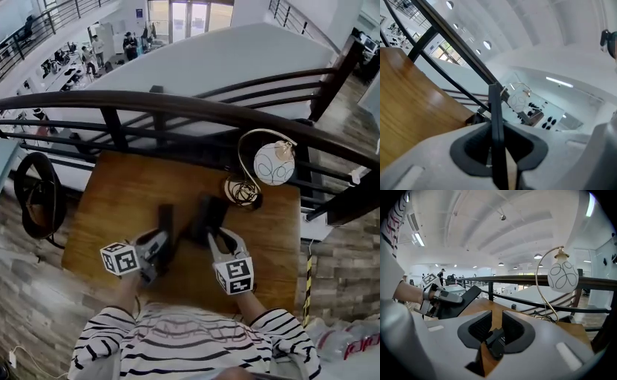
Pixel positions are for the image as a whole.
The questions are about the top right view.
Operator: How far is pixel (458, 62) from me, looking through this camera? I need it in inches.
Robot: 175.5 in.
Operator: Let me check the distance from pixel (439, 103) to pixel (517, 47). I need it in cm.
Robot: 454.9 cm.
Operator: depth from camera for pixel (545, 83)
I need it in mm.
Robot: 3388 mm.
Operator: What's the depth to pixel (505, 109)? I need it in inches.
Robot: 174.2 in.
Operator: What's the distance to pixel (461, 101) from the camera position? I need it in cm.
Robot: 204.9 cm.
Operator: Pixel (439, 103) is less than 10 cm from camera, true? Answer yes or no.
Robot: No.
